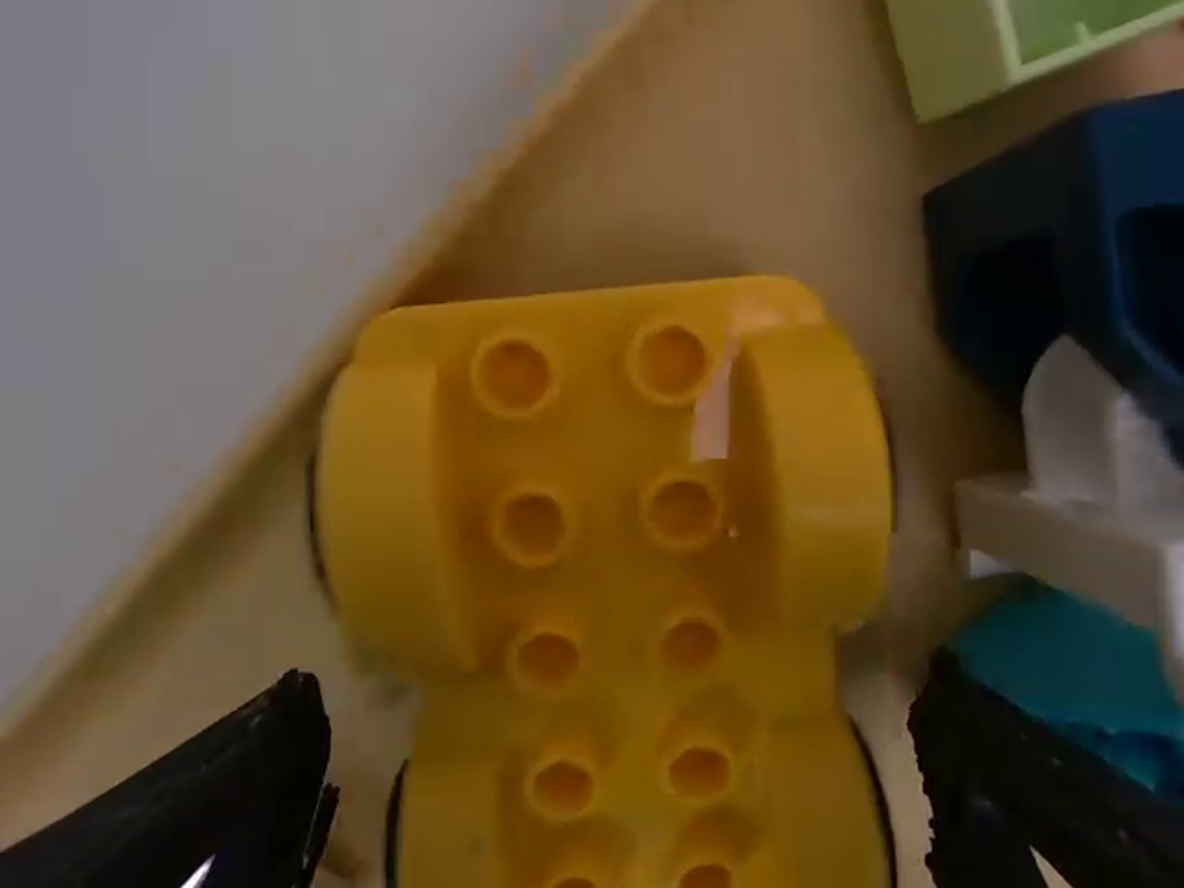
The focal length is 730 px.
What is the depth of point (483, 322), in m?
0.075
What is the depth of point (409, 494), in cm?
6.9
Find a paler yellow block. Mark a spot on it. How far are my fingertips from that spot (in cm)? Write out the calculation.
Where the fingertips would meet: at (611, 713), depth ≈ 9.5 cm
Paler yellow block: at (605, 504), depth ≈ 7.5 cm
Ahead = object depth - fingertip depth = 7.5 - 9.5 = -2.0 cm
Right of the fingertips ≈ -0.1 cm
Down from the fingertips ≈ -2.9 cm
Total distance = √(ahead² + right² + down²) = √((-2.0)² + (-0.1)² + (-2.9)²) = 3.5 cm
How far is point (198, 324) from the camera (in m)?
0.096
